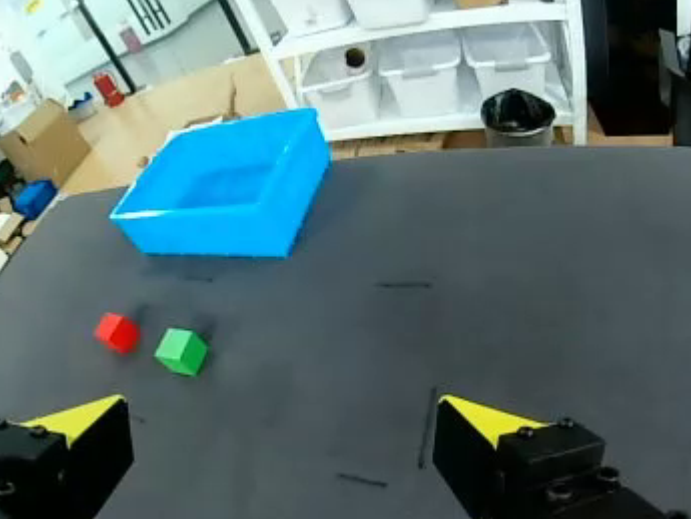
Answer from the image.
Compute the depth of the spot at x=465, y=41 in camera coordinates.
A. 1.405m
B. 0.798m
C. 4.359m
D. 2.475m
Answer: A
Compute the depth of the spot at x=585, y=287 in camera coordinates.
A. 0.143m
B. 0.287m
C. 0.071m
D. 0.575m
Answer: B
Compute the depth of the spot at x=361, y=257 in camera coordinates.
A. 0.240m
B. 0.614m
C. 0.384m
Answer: C
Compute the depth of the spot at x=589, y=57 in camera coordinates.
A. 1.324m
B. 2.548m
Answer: A
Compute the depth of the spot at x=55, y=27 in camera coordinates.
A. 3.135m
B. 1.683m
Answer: A
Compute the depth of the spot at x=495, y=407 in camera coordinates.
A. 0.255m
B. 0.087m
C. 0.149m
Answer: A
